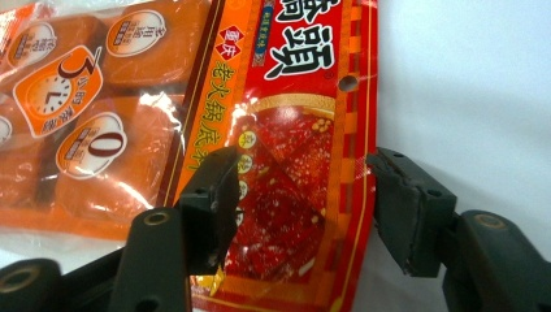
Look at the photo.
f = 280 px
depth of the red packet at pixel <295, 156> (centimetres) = 11
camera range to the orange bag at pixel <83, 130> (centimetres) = 14
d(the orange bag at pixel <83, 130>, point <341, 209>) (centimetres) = 13
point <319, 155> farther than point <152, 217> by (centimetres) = 4
